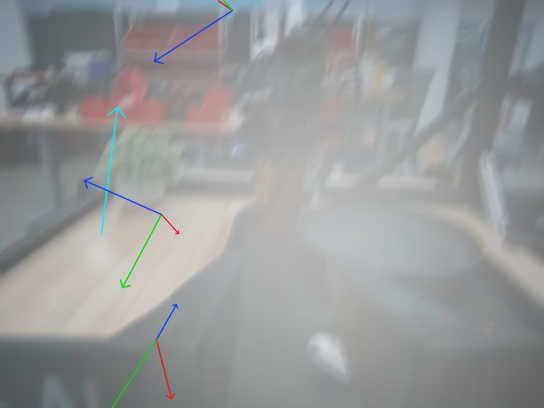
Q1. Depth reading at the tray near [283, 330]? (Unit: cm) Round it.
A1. 38 cm

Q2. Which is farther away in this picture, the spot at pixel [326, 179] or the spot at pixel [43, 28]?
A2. the spot at pixel [43, 28]

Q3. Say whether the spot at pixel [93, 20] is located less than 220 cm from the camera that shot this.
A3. no

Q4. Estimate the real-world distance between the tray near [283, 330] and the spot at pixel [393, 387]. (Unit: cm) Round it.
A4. 32 cm

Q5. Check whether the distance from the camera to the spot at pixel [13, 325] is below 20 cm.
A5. no

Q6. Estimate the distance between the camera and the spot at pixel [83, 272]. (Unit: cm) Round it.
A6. 46 cm

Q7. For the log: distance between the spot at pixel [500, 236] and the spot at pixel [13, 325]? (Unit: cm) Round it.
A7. 71 cm

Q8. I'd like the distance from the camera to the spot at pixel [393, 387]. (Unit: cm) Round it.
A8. 7 cm

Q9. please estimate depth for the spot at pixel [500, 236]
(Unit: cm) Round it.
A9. 63 cm

